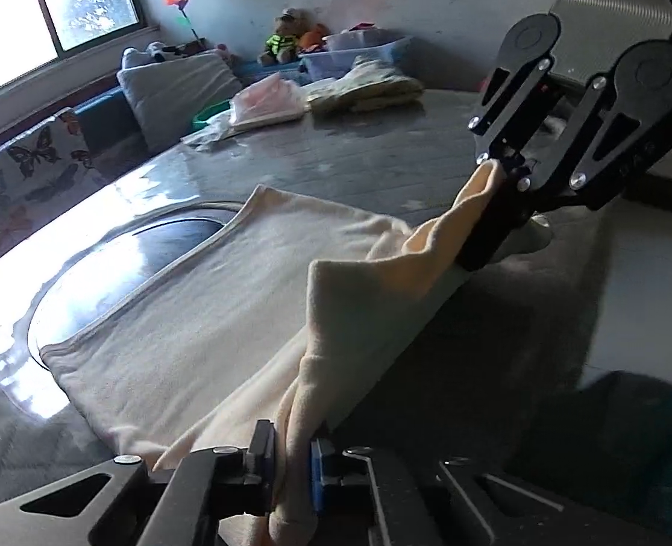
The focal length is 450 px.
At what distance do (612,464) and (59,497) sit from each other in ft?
0.757

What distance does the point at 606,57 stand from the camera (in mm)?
163

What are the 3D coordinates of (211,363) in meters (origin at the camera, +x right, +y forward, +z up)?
(-0.080, 0.279, -0.058)

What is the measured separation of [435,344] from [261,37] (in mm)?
2420

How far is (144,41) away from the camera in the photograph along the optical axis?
257.6cm

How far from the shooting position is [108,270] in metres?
0.433

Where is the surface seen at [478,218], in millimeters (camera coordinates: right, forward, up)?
(63, 191, 25)

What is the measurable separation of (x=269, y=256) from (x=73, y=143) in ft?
5.846

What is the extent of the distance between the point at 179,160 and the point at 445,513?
28.07 inches

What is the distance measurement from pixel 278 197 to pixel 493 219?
29.4cm

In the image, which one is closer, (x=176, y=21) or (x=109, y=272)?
(x=109, y=272)

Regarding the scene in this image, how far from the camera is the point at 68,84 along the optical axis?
2229mm

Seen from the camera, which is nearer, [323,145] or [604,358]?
[604,358]

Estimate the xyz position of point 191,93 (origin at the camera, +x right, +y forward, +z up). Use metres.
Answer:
(-0.680, 1.993, 0.896)

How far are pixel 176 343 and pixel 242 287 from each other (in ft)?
0.231

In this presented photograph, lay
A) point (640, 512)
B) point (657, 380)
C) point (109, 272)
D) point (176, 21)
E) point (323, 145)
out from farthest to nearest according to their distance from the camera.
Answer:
point (176, 21) > point (323, 145) > point (109, 272) > point (657, 380) > point (640, 512)

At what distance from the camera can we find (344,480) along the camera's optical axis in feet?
0.323

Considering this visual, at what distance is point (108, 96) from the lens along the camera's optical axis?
1.865m

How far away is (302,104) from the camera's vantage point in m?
0.723

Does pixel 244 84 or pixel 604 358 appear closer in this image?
pixel 604 358

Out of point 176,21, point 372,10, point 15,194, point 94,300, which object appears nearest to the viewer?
point 94,300

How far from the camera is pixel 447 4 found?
5.206ft

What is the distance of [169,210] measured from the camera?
1.720ft
